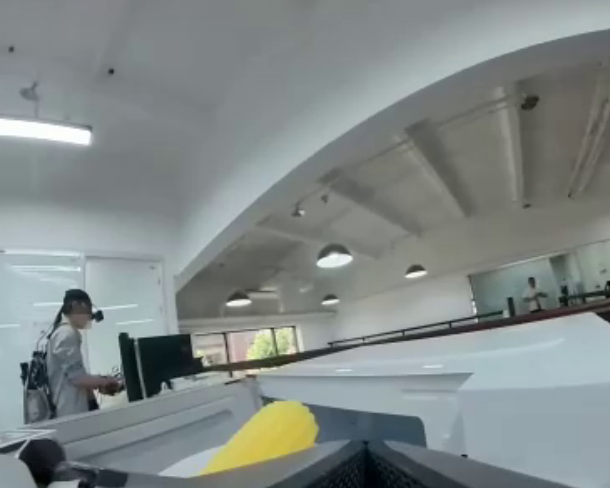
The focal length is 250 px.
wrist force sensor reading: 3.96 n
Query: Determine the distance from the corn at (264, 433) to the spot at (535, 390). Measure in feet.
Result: 0.5 ft
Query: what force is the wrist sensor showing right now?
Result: the wrist force sensor is reading 3.96 n.
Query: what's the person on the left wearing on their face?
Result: a dark headset or visor
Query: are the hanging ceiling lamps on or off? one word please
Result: on
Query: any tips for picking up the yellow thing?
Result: grip it gently around its middle and lift it slowly so it doesn't slip or get squashed.
